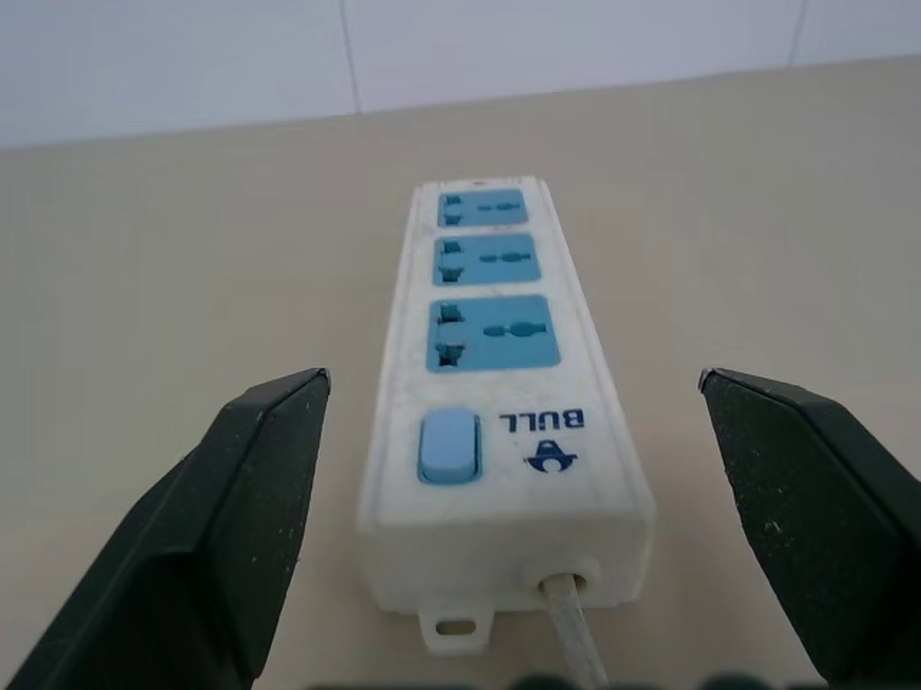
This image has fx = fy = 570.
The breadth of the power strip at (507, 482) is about 5.7 cm.
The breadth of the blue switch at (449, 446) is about 1.1 cm.
